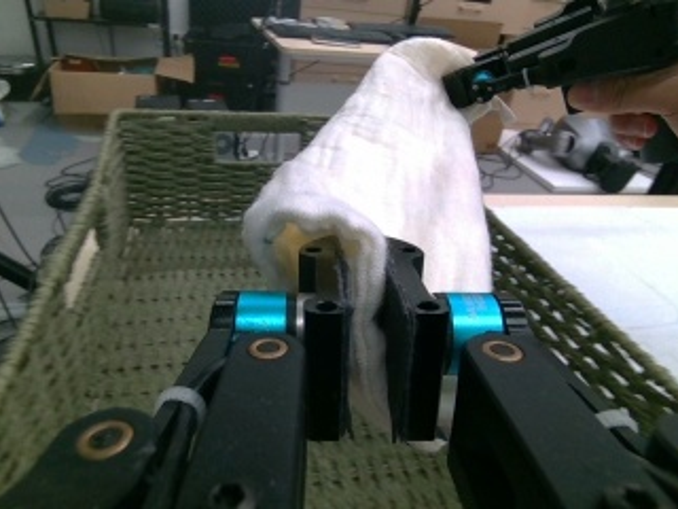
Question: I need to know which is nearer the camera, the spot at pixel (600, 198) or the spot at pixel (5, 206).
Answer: The spot at pixel (600, 198).

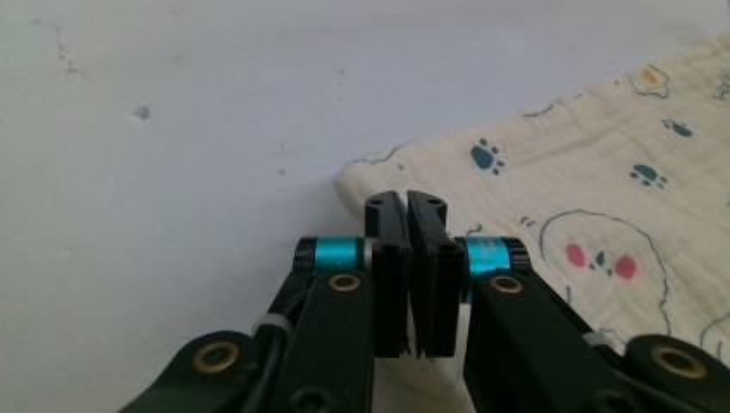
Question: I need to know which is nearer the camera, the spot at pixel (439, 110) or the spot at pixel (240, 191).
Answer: The spot at pixel (240, 191).

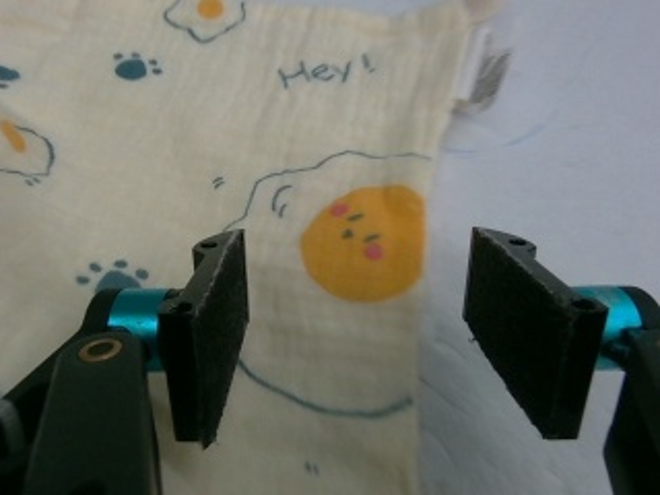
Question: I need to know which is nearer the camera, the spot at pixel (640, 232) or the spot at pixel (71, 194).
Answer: The spot at pixel (71, 194).

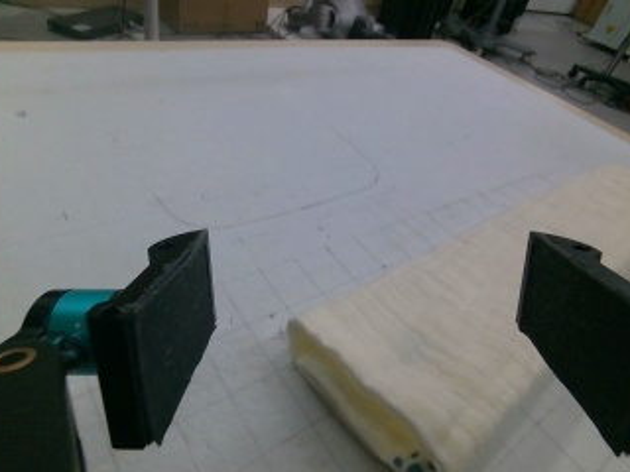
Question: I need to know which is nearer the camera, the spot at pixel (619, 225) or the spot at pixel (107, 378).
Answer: The spot at pixel (107, 378).

